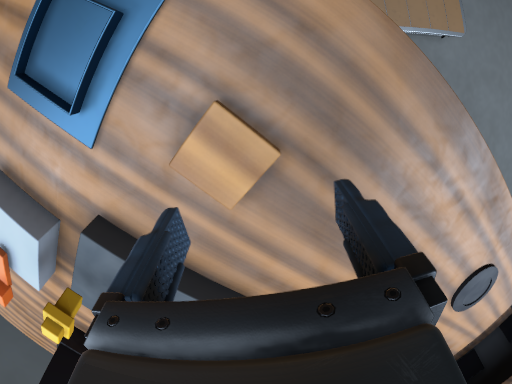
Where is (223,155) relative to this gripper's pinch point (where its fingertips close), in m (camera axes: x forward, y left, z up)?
(0.053, 0.028, 0.044)

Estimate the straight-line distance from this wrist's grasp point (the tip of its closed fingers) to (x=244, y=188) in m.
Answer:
0.069

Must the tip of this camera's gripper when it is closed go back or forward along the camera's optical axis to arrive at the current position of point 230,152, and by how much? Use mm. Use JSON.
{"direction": "forward", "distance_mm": 52}

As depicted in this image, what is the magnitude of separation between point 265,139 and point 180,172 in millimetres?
78

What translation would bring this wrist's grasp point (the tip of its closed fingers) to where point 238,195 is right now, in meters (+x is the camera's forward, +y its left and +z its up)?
(0.069, 0.016, 0.010)

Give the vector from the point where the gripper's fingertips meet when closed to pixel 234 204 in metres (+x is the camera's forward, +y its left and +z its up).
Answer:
(0.073, 0.020, 0.002)

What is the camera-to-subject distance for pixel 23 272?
9.40 inches

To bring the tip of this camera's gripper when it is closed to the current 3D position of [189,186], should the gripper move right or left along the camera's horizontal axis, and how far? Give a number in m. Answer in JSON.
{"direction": "left", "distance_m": 0.064}

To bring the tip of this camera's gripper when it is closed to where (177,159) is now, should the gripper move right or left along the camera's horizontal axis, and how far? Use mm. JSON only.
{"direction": "left", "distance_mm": 68}

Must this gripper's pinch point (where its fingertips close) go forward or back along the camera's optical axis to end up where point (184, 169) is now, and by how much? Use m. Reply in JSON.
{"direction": "forward", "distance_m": 0.059}

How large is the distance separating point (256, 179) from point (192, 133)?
2.61 inches

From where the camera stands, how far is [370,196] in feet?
0.775

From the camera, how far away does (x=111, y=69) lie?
0.596 feet

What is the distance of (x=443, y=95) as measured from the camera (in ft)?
0.619

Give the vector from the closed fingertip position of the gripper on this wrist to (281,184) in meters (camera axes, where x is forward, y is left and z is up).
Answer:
(0.079, -0.022, 0.020)

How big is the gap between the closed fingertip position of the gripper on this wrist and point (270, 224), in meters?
0.101

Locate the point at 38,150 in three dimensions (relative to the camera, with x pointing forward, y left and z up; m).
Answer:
(0.216, 0.254, 0.048)

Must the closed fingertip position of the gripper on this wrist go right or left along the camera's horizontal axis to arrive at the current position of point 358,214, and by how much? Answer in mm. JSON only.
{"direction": "right", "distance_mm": 45}

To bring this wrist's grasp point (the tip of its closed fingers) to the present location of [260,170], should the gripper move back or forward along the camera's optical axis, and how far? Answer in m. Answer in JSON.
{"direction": "forward", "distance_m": 0.059}

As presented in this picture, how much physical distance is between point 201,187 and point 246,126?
6.7cm
